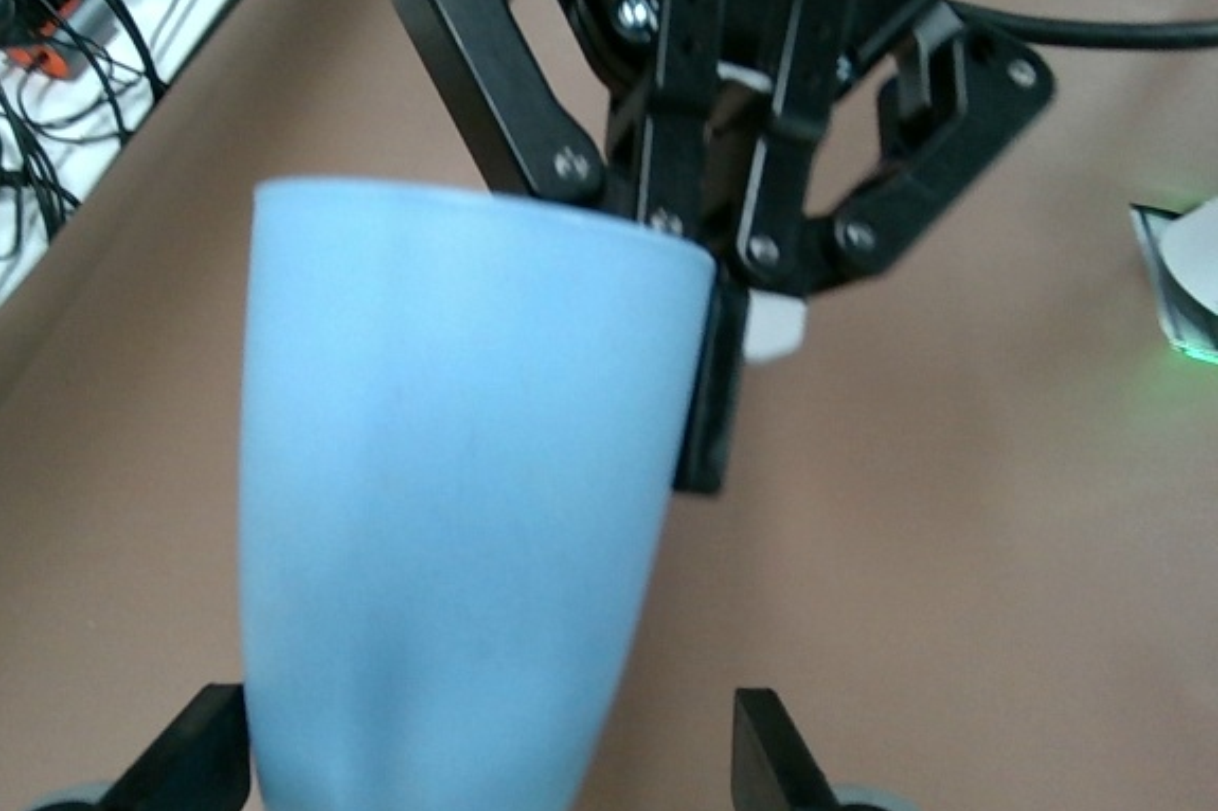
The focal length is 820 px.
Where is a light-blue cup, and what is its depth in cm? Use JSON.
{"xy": [471, 361], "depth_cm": 10.6}
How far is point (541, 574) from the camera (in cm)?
11.7
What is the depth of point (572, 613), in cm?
12.2
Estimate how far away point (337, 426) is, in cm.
11.1
